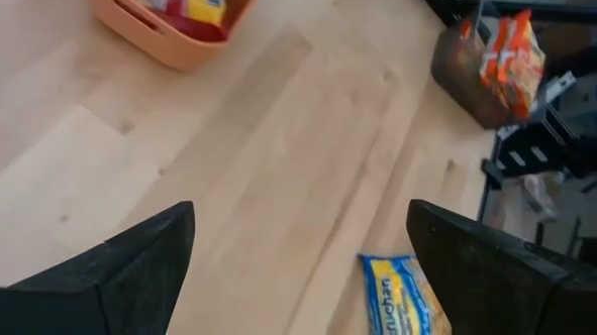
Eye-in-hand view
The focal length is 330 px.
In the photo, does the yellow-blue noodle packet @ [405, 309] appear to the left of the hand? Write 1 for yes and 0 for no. 0
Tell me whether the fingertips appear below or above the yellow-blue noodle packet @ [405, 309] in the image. Above.
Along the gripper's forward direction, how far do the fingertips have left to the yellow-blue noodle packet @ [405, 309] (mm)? About 189 mm.
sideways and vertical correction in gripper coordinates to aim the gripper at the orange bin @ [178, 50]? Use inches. 3.8 in to the left and 1.8 in up.
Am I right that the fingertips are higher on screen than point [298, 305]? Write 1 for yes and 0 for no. 1.
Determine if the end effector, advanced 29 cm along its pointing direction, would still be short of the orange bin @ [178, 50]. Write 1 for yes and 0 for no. 0
